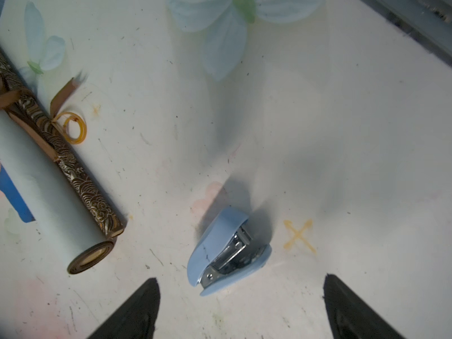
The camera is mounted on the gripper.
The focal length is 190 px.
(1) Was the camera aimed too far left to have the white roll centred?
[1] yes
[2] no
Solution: 2
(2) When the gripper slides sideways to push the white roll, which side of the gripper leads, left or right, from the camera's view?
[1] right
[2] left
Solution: 2
